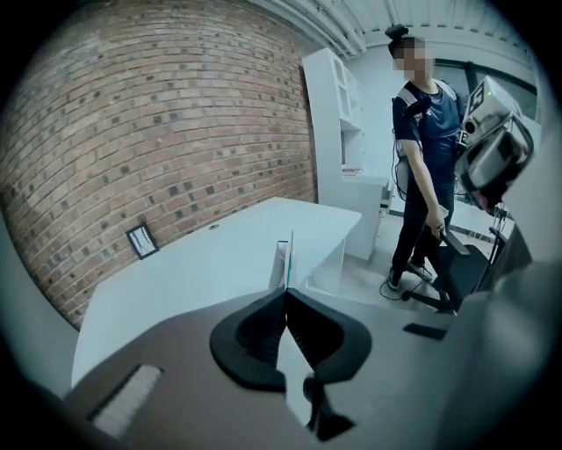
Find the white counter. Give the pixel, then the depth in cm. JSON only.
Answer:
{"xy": [219, 264], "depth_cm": 39.4}

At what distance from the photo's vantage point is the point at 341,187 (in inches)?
43.69

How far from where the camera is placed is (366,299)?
85.5cm

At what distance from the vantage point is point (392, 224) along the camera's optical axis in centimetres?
165.0

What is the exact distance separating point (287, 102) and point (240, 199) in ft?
2.834

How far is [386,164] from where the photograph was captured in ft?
4.972

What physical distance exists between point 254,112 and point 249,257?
878 millimetres

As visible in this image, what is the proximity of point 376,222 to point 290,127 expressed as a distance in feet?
3.509

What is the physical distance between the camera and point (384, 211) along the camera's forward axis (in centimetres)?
93.8

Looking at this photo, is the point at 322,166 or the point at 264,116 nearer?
the point at 264,116

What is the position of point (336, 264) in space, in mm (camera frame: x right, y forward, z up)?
(310, 726, -237)

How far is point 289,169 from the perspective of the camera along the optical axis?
103.7 centimetres

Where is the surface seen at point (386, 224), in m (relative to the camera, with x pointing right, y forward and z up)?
(1.524, 1.677, -0.017)

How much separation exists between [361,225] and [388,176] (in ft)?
3.780

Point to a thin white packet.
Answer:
(289,264)

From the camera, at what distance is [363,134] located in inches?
53.32

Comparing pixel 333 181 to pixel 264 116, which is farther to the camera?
pixel 333 181

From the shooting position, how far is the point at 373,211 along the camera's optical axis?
38.77 inches

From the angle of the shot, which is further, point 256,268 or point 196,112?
point 196,112
